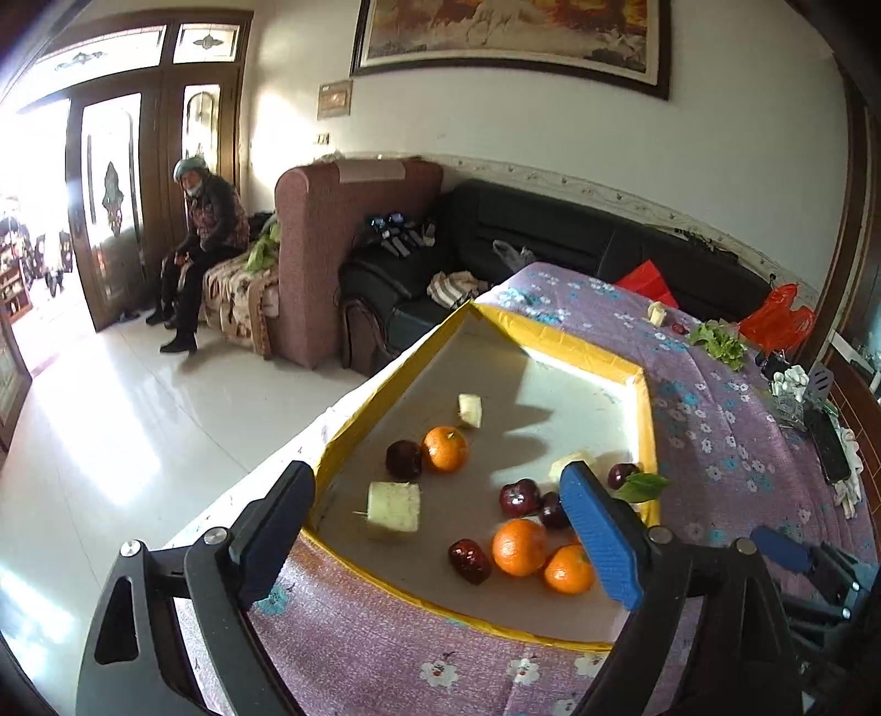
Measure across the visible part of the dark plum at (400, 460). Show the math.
True size ≈ 2.7 cm
Opposite edges: (385, 460), (423, 460)
Size in pixels = 423 − 385 = 38 px
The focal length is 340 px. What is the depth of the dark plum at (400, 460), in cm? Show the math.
Distance from the camera = focal length × true size / size in pixels = 340 × 2.7 / 38 = 24.2 cm
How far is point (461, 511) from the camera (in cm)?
22.4
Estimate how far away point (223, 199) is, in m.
1.480
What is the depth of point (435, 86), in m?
1.446
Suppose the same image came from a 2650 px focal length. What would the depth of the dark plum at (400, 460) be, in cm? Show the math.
Distance from the camera = focal length × true size / size in pixels = 2650 × 2.7 / 38 = 188.3 cm
